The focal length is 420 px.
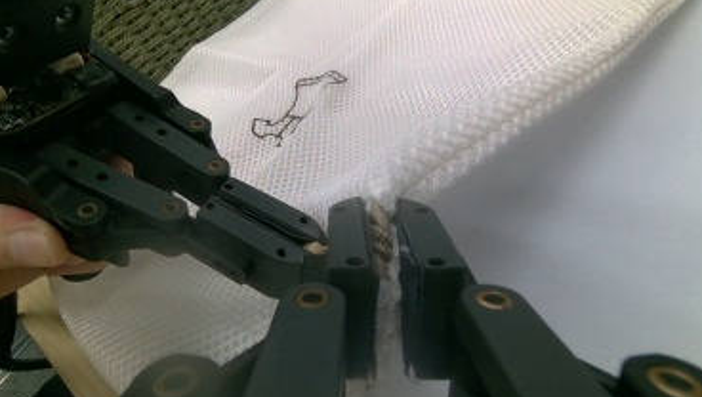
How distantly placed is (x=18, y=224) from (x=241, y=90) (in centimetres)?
22.1

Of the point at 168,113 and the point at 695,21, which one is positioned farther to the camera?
the point at 695,21

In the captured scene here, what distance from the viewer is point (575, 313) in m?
0.150

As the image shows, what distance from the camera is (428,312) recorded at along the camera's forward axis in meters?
0.079

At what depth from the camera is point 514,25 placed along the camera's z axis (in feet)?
0.896

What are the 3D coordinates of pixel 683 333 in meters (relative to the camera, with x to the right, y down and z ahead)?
(0.107, 0.043, 0.133)

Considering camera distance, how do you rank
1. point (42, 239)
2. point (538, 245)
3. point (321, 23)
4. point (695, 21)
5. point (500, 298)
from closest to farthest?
point (500, 298), point (42, 239), point (538, 245), point (695, 21), point (321, 23)

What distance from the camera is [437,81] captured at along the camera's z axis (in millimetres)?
259

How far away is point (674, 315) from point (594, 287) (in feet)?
0.078

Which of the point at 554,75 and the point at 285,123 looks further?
the point at 285,123

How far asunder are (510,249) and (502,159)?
0.165 ft

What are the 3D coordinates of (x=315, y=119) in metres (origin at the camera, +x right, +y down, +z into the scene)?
(-0.023, -0.052, 0.273)

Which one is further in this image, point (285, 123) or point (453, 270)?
point (285, 123)

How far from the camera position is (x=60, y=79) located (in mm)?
158

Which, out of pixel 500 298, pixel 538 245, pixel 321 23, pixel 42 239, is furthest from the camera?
pixel 321 23

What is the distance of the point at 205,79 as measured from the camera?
374 mm

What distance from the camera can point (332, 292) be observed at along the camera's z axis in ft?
0.237

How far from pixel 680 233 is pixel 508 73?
0.385 feet

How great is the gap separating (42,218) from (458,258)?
14.2 cm

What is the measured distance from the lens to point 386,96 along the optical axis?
0.875 feet

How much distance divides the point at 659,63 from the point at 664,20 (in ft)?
0.116

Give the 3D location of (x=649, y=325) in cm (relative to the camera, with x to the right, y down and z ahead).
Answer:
(9.9, 4.2, 13.8)

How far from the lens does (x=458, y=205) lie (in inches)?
7.72
